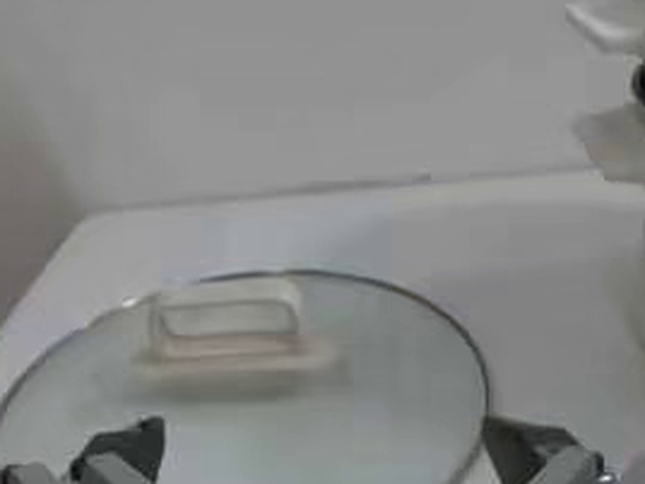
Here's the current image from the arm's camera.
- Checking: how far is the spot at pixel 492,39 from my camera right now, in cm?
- approx. 67.5 centimetres
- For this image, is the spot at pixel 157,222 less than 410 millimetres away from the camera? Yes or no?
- no
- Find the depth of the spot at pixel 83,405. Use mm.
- approx. 458 millimetres
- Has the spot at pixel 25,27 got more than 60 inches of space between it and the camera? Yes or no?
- no
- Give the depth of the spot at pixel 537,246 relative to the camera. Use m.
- approx. 0.590 metres
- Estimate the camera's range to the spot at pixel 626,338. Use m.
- approx. 0.471 metres
